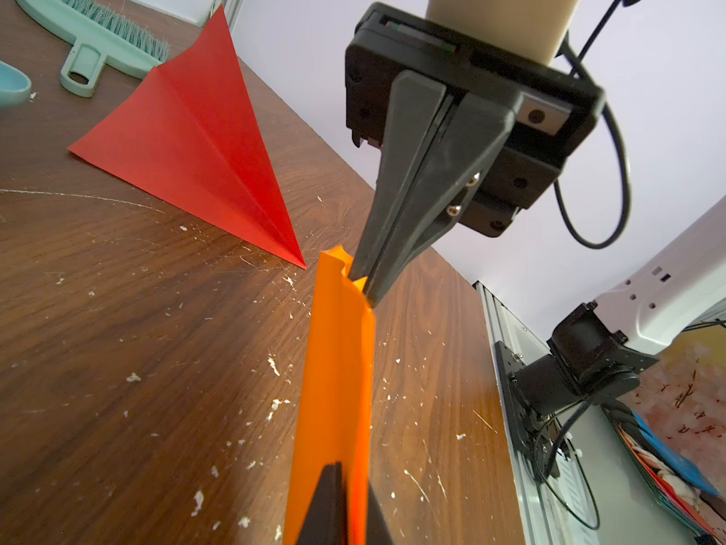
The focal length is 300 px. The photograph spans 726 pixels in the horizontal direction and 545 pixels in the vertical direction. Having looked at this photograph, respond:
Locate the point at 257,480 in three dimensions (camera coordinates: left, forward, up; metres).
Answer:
(0.055, 0.148, -0.101)

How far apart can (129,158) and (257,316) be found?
0.155 meters

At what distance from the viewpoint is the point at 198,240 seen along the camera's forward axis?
22.6 centimetres

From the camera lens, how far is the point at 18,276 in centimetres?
13.6

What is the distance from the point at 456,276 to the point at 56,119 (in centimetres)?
56.6

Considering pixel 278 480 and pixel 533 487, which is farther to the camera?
pixel 533 487

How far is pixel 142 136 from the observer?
25.7 cm

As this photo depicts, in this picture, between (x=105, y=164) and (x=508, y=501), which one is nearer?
(x=105, y=164)

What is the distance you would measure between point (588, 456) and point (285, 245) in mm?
530

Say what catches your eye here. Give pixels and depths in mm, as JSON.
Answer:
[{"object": "folded red paper", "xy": [195, 141], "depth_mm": 299}]

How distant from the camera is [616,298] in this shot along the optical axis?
0.361 m

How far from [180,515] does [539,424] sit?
1.377ft

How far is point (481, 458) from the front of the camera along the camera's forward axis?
0.947 feet

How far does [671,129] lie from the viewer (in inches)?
21.75

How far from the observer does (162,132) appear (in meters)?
0.276

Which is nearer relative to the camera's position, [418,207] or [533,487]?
[418,207]

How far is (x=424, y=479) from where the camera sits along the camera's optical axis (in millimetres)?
224

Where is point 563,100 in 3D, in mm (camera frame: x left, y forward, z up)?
(-75, 126, 60)
